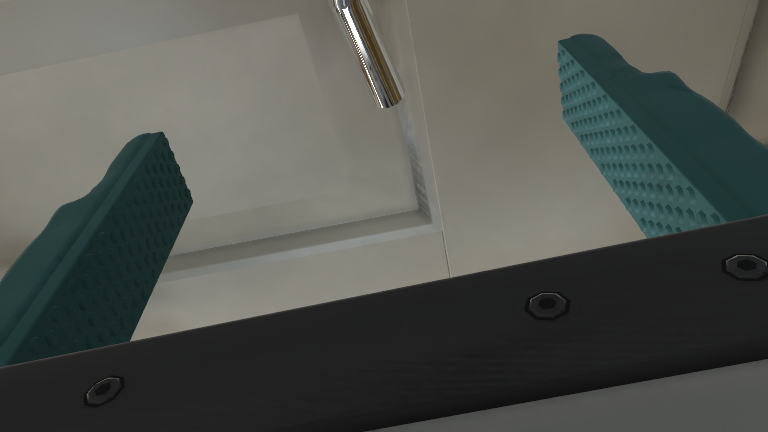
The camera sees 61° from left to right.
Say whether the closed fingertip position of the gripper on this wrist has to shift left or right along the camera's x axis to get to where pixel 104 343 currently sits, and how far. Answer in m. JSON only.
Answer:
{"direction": "left", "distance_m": 0.051}

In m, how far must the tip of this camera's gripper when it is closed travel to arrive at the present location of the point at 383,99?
0.112

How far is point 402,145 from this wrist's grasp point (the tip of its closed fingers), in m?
0.230

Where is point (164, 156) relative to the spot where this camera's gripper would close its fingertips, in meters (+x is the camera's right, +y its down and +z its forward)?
(-0.055, 0.009, -0.006)

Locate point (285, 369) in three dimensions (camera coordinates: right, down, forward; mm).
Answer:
(-11, 17, 70)

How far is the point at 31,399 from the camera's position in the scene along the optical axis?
0.075 metres

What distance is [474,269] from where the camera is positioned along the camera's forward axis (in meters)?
0.498

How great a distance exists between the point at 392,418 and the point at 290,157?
0.348 metres

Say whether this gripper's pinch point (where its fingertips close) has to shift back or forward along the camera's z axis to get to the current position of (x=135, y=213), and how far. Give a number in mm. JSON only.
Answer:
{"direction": "back", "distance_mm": 30}

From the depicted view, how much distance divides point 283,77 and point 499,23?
0.120 m

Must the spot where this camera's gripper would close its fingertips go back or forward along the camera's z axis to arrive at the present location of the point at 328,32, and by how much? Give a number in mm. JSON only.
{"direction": "forward", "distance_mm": 157}

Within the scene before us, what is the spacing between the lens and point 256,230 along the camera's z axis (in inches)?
18.01

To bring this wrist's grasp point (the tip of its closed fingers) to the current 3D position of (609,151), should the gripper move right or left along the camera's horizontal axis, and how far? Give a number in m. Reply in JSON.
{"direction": "right", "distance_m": 0.056}

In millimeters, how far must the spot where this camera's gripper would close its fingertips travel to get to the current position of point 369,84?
107

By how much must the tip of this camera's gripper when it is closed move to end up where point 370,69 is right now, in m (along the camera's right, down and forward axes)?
(0.000, -0.037, 0.094)

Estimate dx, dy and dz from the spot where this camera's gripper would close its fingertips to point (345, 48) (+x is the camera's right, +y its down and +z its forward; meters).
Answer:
(-0.015, -0.065, 0.167)

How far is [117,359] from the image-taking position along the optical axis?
0.078 meters

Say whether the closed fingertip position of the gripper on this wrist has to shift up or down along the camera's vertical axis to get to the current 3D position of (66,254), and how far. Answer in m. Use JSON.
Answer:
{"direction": "down", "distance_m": 0.033}

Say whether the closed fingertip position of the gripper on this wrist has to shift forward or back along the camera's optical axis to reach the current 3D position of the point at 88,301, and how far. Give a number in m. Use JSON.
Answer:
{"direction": "back", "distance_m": 0.057}

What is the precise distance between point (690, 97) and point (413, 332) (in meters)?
0.087
